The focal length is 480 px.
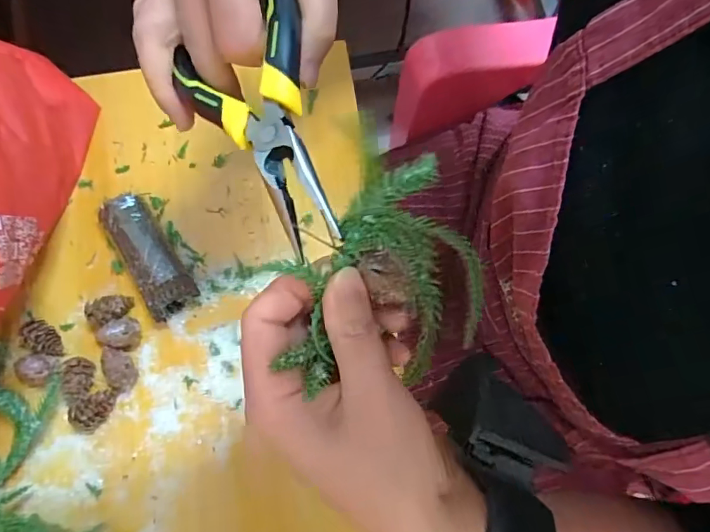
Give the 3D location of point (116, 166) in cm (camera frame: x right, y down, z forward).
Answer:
(-21.3, -8.9, 42.4)

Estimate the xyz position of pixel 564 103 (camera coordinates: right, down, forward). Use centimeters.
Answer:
(10.4, -8.0, 23.5)

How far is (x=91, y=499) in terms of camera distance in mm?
356

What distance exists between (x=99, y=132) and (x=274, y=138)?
32.3cm

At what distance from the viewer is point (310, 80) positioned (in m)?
0.23

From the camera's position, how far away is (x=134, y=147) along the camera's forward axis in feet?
1.41

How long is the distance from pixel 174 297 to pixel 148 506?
15.7 cm

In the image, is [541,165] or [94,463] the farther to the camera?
[94,463]

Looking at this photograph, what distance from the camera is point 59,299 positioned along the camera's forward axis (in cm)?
39.6

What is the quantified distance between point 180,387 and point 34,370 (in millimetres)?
108

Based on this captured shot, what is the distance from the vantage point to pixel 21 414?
362 mm

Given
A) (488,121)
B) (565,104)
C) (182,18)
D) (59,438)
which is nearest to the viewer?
(182,18)

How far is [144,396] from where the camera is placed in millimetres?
376

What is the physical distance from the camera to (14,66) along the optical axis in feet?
1.29

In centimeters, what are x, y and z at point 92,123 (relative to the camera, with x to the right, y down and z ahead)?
(-24.1, -13.0, 43.5)

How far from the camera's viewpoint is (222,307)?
38.8 cm

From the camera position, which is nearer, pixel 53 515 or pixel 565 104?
pixel 565 104

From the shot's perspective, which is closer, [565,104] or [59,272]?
[565,104]

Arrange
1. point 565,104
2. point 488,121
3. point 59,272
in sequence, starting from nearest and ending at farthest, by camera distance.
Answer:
point 565,104 → point 59,272 → point 488,121

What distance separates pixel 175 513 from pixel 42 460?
11.2cm

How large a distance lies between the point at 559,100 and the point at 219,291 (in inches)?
11.13

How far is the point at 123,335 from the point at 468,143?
0.36 m

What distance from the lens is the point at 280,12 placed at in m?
0.21
